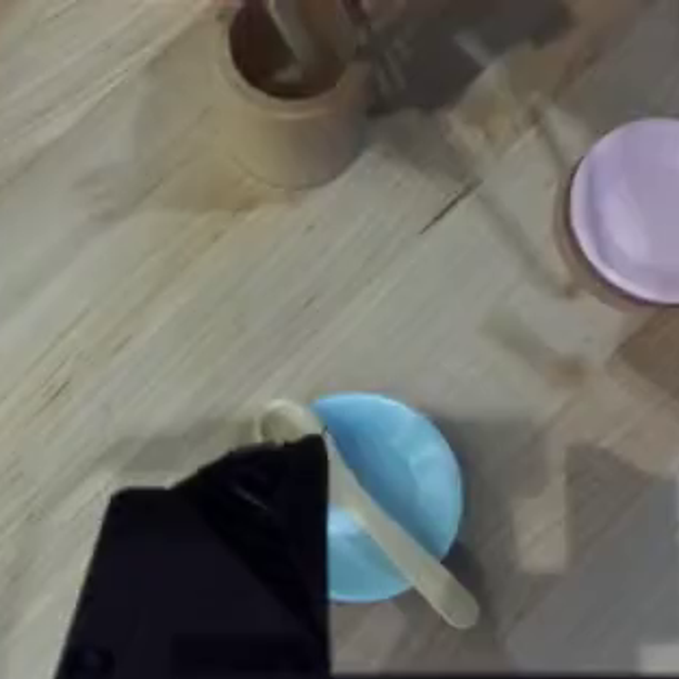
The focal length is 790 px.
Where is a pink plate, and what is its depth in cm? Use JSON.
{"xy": [664, 211], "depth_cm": 32.9}
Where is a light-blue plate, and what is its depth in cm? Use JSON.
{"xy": [400, 469], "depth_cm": 30.6}
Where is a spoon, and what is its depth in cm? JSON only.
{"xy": [365, 515], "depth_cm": 29.0}
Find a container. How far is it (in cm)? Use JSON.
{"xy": [289, 113], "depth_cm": 27.5}
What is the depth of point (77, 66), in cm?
34.0
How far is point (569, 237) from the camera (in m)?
0.331
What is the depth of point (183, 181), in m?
0.332
